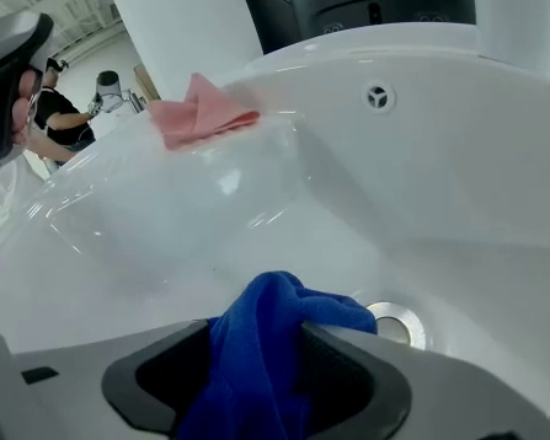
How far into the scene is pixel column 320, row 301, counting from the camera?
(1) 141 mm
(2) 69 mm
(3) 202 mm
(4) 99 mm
(4)
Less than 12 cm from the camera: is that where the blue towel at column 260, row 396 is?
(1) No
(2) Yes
(2)
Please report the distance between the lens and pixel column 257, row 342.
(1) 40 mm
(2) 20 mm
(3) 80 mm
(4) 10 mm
(3)
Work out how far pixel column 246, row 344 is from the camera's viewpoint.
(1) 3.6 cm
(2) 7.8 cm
(2)
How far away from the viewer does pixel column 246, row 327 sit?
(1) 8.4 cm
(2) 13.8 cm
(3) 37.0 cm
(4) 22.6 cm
(1)
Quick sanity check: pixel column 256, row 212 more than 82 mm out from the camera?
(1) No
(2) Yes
(2)
